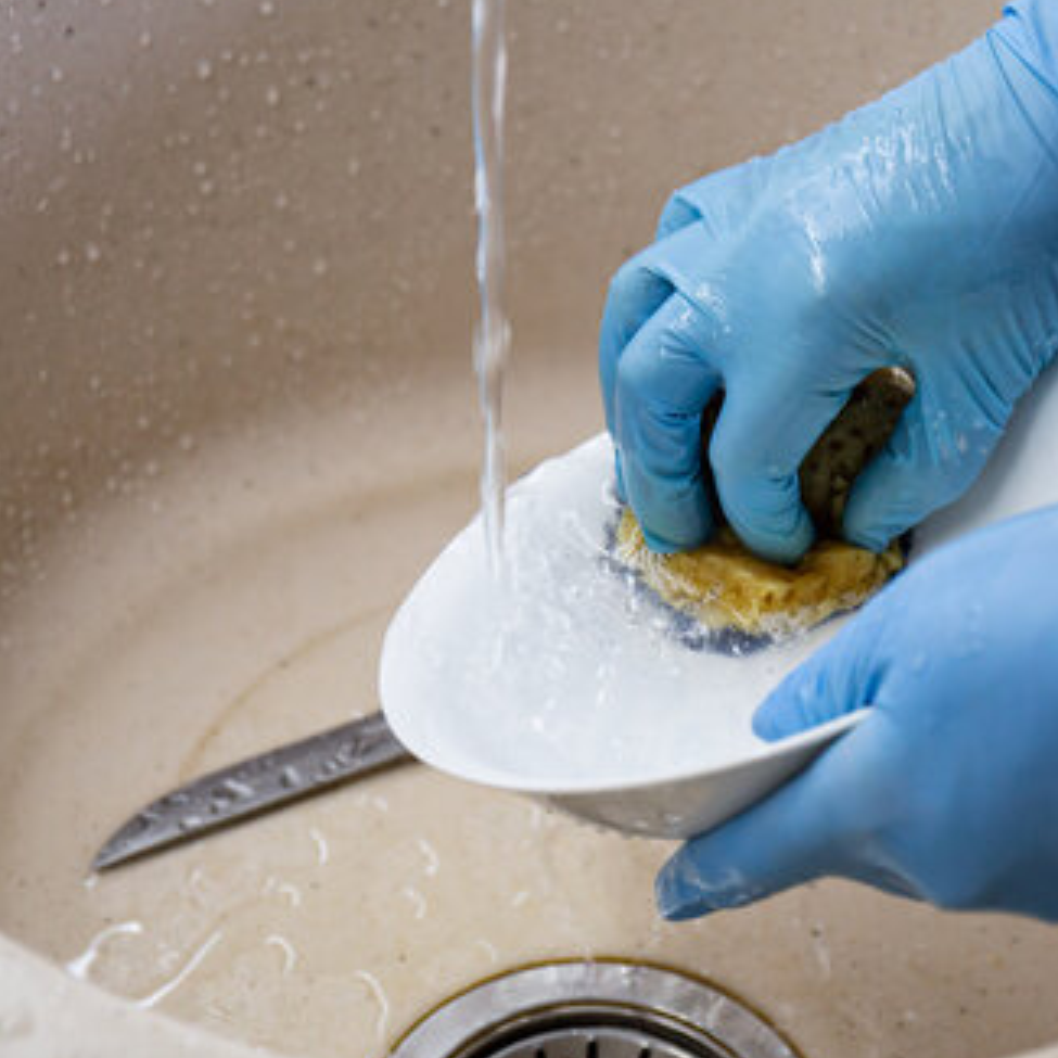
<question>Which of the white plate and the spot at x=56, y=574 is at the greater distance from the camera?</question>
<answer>Between the spot at x=56, y=574 and the white plate, the one that lies farther from the camera is the spot at x=56, y=574.</answer>
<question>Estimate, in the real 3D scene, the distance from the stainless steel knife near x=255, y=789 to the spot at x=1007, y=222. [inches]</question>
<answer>The real-world distance between the stainless steel knife near x=255, y=789 and the spot at x=1007, y=222 is approximately 11.2 inches.</answer>
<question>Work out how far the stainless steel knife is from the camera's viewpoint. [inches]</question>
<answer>Measured from the camera, the stainless steel knife is 29.4 inches away.</answer>
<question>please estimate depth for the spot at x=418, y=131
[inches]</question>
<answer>In camera coordinates, the spot at x=418, y=131 has a depth of 32.8 inches.</answer>
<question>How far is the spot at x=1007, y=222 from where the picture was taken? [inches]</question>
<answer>The estimated depth of the spot at x=1007, y=222 from the camera is 25.0 inches.</answer>
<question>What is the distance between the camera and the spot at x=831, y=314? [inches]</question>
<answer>The distance from the camera to the spot at x=831, y=314 is 24.7 inches.</answer>
